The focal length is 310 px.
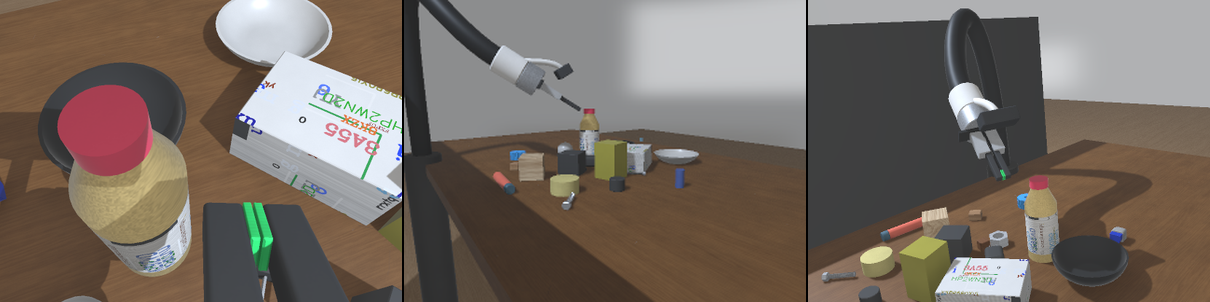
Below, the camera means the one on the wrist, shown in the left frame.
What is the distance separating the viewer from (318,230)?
22.0 centimetres

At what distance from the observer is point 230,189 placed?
0.778 feet

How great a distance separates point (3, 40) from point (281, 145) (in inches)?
12.58

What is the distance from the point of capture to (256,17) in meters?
0.34

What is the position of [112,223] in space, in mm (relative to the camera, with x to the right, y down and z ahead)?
(-35, 28, 119)

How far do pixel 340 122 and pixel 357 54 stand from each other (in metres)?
0.15

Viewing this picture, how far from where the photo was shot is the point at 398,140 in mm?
204

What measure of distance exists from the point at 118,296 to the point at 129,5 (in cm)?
31.8

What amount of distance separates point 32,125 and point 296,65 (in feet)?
0.76

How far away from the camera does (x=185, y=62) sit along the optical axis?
0.31 m

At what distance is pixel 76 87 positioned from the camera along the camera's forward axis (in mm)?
256

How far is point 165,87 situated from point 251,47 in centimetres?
11.4

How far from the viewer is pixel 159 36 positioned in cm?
33.4

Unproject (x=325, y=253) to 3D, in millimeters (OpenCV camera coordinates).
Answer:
(86, 70, 212)

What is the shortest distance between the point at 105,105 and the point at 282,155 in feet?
0.48

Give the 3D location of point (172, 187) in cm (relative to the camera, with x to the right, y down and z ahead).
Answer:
(-1.2, 1.5, 12.5)

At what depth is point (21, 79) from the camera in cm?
29.9

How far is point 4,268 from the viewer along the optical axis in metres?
0.20
